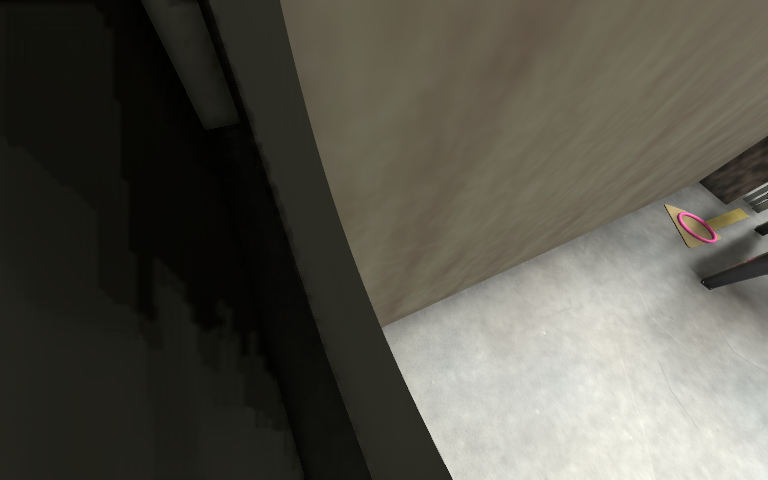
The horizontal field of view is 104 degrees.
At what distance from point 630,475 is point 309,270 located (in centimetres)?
79.5

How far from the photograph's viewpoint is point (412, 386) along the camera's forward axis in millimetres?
593

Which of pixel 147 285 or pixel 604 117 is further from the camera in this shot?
pixel 604 117

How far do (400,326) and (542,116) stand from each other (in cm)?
51.2

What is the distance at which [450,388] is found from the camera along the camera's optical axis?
1.965ft

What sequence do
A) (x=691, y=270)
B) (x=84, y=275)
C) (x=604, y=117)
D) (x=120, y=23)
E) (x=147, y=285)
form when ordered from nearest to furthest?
(x=84, y=275), (x=147, y=285), (x=604, y=117), (x=120, y=23), (x=691, y=270)

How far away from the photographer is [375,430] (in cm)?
5.4

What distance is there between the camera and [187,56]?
71.1cm

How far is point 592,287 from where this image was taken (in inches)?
29.47

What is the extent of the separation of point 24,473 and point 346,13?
0.608ft

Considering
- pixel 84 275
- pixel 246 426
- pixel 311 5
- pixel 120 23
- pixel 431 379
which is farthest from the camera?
pixel 431 379

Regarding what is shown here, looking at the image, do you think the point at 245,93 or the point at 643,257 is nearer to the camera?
the point at 245,93

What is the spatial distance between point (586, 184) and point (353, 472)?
592 millimetres

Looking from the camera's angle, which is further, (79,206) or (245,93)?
(79,206)

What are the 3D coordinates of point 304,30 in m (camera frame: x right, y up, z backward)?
(-0.029, 0.075, -0.109)

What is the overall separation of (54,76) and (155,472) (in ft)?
0.803

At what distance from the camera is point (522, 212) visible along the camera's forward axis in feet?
1.339

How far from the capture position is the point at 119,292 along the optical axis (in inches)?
7.04

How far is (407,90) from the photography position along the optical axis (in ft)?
0.499

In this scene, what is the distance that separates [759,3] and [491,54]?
0.261 m

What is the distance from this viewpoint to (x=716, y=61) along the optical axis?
0.286 meters

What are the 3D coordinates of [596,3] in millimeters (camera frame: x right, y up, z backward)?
(112, 125, -160)

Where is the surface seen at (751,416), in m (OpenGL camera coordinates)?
(0.768, -0.369, -0.633)
